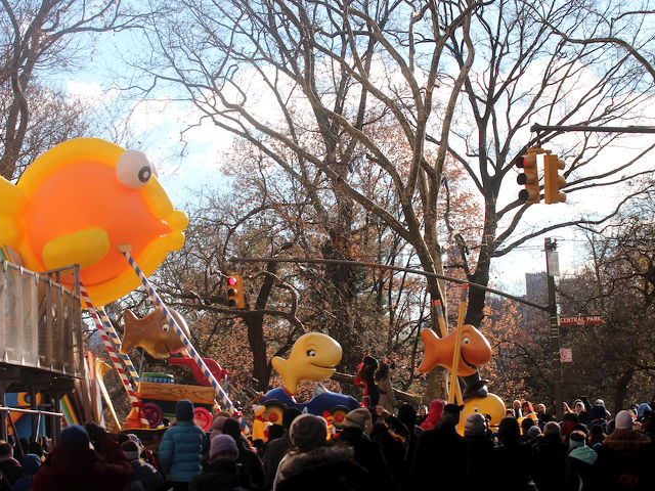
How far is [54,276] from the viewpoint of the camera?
14.8m

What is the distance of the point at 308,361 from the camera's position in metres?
17.2

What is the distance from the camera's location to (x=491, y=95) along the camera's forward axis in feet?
101

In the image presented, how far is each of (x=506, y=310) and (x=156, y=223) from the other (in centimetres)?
4004

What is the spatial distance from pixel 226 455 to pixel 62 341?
8.62m

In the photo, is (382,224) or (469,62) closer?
(469,62)

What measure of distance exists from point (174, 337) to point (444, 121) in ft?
38.4

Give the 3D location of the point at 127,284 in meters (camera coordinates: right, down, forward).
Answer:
(-3.82, 0.75, 17.02)

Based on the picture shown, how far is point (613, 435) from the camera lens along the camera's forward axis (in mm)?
8413

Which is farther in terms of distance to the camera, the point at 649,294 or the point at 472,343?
the point at 649,294

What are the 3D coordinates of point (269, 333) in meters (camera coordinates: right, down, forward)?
(-2.41, 3.69, 37.09)

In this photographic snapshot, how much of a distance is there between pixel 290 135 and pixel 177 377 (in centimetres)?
1096

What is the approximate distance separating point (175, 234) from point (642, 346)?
22683 mm

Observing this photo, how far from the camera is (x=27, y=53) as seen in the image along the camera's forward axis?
1059 inches

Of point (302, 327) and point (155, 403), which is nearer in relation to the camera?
point (155, 403)

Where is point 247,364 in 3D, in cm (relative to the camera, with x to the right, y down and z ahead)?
(-368, 547, 4085)

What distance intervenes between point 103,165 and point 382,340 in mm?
17956

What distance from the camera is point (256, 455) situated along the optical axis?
8.19m

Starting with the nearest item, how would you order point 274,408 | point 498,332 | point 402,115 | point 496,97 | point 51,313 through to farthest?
point 51,313 → point 274,408 → point 402,115 → point 496,97 → point 498,332

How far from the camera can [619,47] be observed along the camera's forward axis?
95.3 ft

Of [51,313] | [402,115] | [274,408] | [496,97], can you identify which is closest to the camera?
[51,313]

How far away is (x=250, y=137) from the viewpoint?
28.3 metres

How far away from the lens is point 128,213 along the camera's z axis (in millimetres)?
15822
